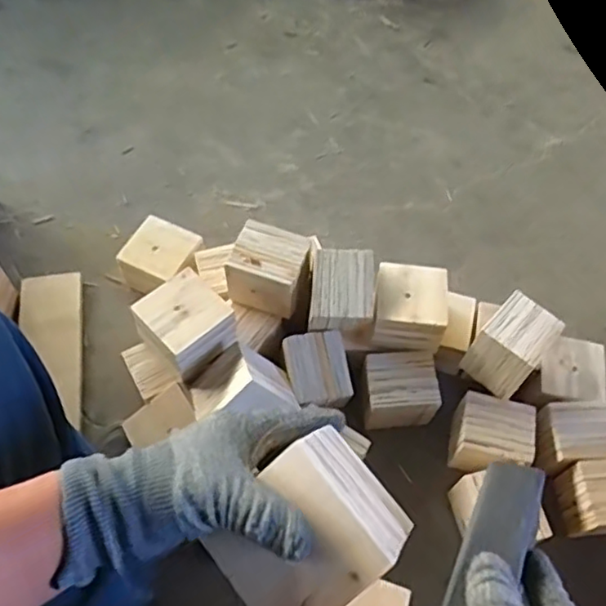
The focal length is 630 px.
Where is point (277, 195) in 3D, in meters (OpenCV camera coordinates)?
(-0.044, -0.189, 1.106)

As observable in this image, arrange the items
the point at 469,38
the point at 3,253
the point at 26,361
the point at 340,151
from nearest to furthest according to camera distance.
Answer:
the point at 26,361
the point at 3,253
the point at 340,151
the point at 469,38

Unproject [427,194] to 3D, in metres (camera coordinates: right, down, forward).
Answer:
(0.225, -0.195, 1.117)

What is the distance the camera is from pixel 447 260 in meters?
1.058

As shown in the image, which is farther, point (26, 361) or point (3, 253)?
point (3, 253)

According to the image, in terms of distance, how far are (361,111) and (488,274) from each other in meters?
0.449

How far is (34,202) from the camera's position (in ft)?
3.562

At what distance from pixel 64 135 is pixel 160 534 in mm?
962

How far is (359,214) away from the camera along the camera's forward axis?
3.597 ft

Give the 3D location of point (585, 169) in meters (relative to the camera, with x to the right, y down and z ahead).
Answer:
(0.537, -0.254, 1.165)

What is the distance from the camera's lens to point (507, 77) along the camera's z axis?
1333 mm

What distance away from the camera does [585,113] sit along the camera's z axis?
126.1 centimetres

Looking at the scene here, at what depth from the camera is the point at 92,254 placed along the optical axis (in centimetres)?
102.8

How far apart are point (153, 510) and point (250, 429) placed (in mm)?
79

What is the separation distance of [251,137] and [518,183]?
1.668ft

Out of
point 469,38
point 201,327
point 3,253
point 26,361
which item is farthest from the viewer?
point 469,38

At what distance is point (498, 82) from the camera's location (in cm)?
132.7

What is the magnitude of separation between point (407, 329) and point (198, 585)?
0.406 meters

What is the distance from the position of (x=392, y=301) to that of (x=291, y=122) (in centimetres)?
55.9

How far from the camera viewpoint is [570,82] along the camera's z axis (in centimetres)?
131.1

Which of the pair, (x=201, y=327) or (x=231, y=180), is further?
(x=231, y=180)

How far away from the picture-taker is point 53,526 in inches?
14.02

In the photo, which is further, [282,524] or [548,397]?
[548,397]
